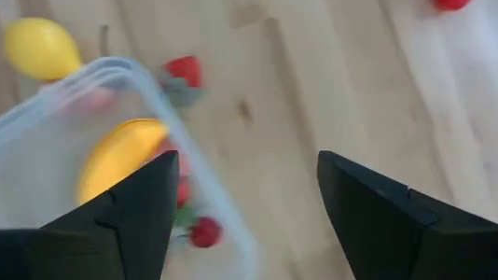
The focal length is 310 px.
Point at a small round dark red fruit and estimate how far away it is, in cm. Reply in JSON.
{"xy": [205, 231], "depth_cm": 24.8}
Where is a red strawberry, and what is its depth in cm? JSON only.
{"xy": [183, 67], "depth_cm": 22.4}
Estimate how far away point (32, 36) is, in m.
0.208
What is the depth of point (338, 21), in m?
0.253
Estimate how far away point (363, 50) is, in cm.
25.4
